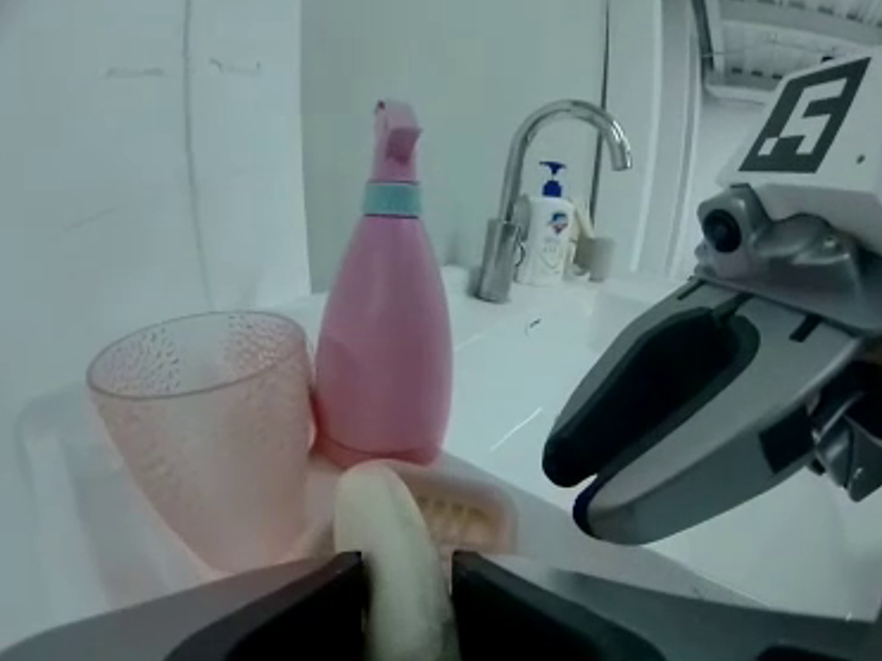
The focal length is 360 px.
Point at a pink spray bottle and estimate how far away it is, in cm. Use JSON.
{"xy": [383, 331], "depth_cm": 16.5}
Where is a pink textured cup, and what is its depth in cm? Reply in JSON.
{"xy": [203, 414], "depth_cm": 9.1}
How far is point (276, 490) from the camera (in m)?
0.130
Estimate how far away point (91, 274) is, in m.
0.192
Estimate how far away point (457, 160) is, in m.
0.629
